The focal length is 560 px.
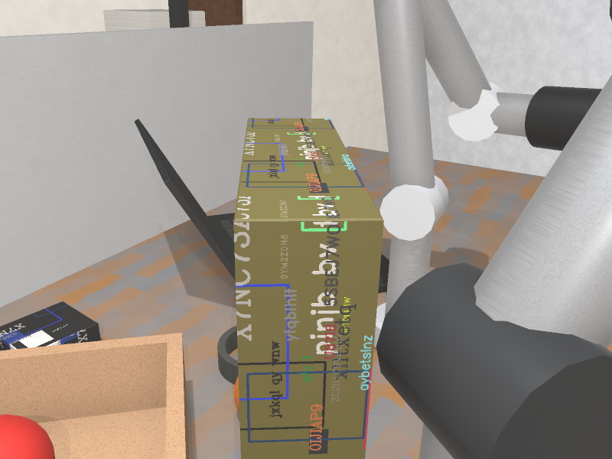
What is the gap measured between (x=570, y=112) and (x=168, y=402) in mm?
440

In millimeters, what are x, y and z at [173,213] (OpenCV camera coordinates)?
(-267, -32, 1132)

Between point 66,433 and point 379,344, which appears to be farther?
point 66,433

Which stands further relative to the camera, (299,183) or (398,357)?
(398,357)

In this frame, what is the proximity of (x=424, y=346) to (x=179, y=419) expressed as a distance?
0.766 feet

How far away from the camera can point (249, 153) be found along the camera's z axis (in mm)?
299

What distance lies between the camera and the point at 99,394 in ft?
1.69

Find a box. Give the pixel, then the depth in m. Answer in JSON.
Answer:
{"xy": [304, 292], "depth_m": 0.225}

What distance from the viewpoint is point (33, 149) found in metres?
0.83

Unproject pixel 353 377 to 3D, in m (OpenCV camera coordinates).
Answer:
(0.021, 0.064, 0.242)

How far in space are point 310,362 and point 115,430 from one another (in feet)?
1.12

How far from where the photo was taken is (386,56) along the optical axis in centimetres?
52.6

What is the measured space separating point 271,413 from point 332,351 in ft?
0.13

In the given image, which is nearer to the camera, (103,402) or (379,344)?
(379,344)

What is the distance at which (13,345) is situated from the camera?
1.898 ft

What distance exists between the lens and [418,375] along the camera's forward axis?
10.22 inches

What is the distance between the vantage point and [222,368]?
1.898 ft

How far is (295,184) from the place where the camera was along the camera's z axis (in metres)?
0.25
